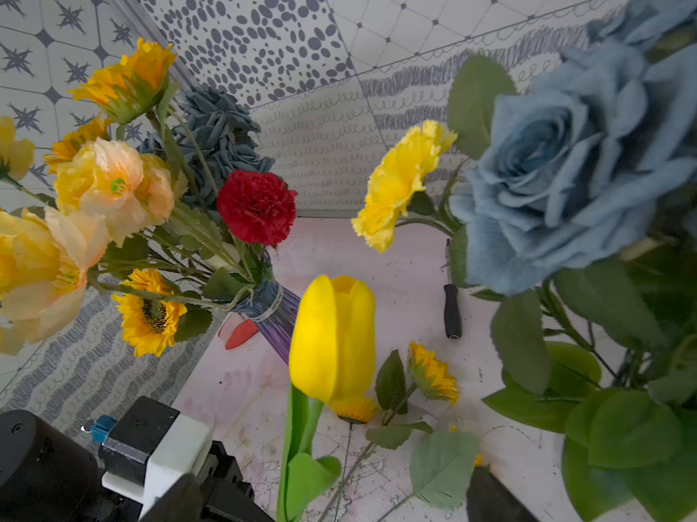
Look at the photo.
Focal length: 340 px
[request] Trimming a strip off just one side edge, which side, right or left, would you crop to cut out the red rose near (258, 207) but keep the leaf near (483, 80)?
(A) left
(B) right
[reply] A
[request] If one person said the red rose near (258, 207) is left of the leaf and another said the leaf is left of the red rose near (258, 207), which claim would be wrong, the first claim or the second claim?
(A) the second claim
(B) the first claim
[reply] A
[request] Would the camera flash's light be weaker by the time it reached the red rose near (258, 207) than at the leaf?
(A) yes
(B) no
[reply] A
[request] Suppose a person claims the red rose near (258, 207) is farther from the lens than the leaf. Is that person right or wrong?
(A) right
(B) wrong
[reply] A
